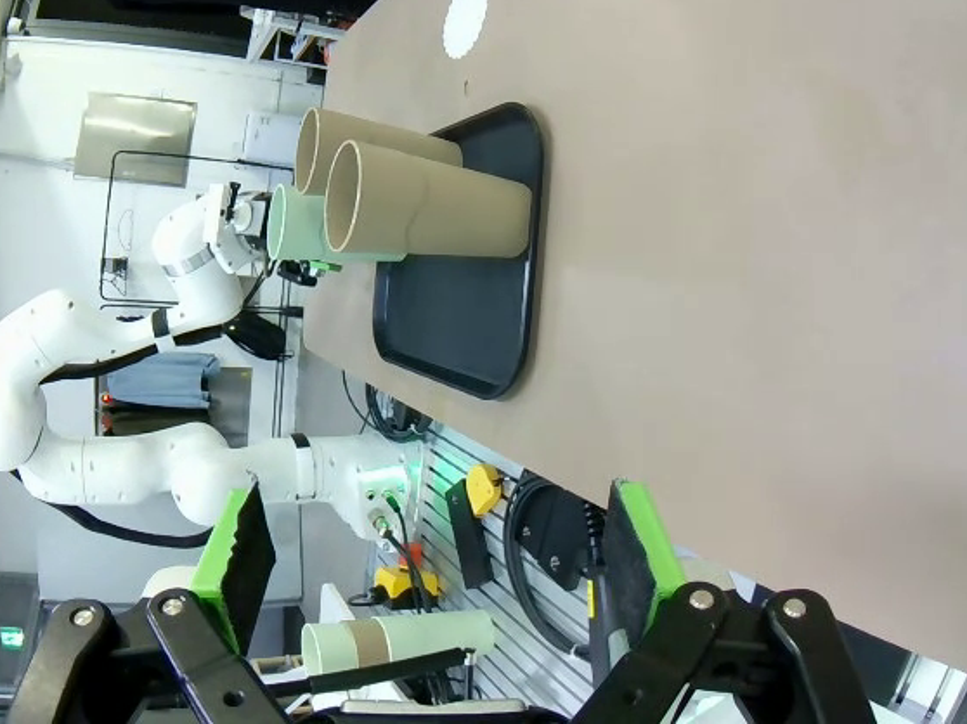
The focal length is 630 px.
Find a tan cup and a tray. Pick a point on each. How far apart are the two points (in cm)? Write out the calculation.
Tan cup: pixel (392, 203), depth ≈ 44.4 cm
Tray: pixel (453, 316), depth ≈ 63.3 cm
Gap in the image plane ≈ 9.4 cm
Depth gap = 63.3 - 44.4 = 18.9 cm
Straight-line distance = √(gap in the image plane² + depth gap²) = √(9.4² + 18.9²) = 21.1 cm
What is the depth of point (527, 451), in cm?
50.6
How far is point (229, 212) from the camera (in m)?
0.78
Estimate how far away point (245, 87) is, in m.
4.12
